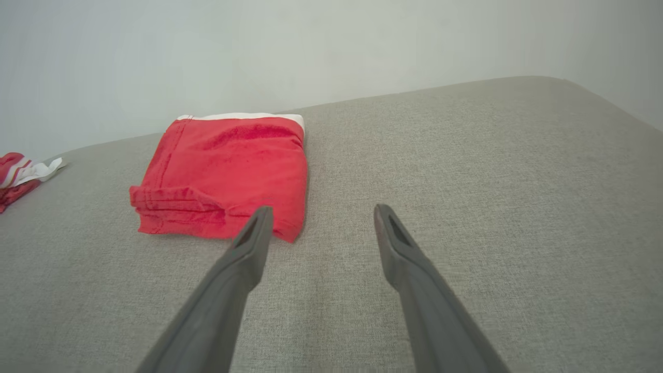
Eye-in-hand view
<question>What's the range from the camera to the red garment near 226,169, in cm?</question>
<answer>approx. 24.8 cm</answer>
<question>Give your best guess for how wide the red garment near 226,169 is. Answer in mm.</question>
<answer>approx. 162 mm</answer>
